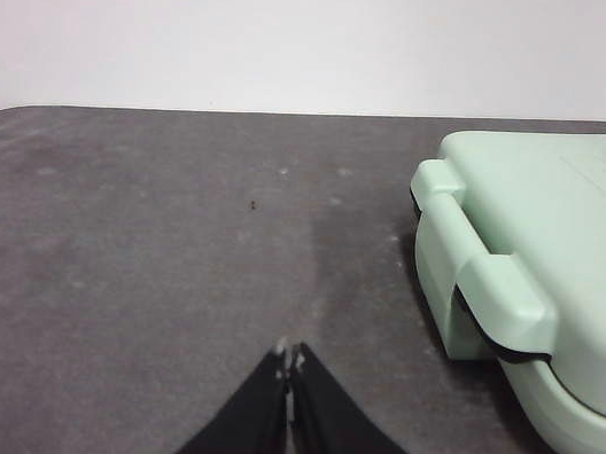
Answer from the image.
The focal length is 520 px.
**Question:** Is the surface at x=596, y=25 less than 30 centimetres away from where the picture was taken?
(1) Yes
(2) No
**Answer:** 2

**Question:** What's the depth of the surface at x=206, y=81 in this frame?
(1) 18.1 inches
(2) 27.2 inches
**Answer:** 2

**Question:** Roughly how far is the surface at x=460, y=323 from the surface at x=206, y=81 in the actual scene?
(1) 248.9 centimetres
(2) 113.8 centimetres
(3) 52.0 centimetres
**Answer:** 3

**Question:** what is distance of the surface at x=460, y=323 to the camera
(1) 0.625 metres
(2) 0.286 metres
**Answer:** 2

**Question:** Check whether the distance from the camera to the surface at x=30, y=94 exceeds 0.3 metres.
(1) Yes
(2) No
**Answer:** 1

